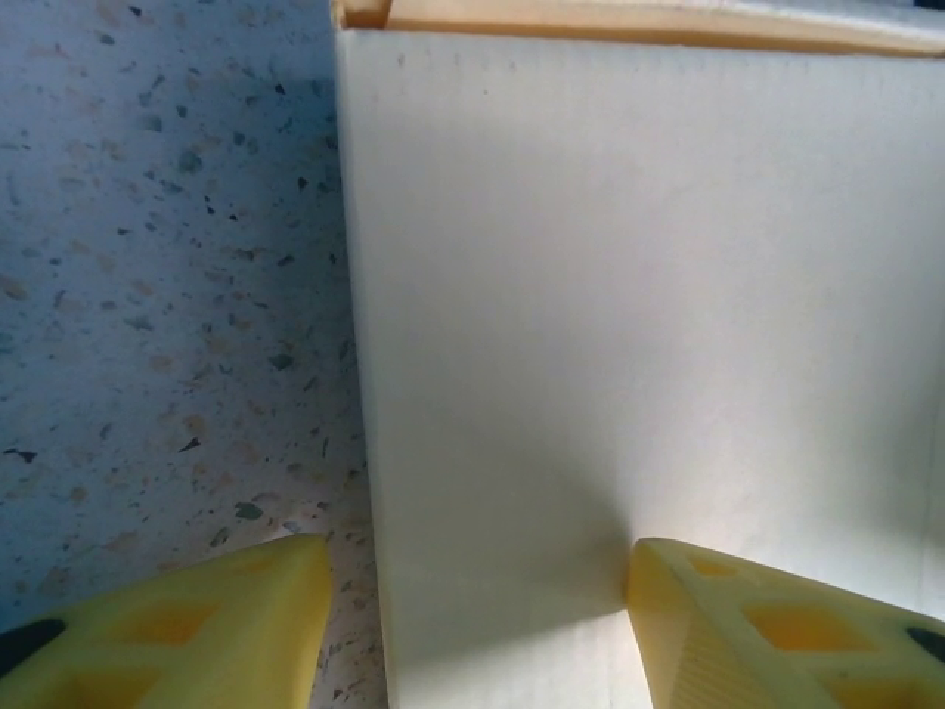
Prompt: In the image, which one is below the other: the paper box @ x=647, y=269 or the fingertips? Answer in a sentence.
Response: In the image, the fingertips are below the paper box @ x=647, y=269.

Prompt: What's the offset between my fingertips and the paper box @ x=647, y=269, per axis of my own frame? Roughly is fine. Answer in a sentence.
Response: Along the gripper's own axes, the paper box is offset from the fingertips by 2 cm right, 5 cm up and 1 cm forward.

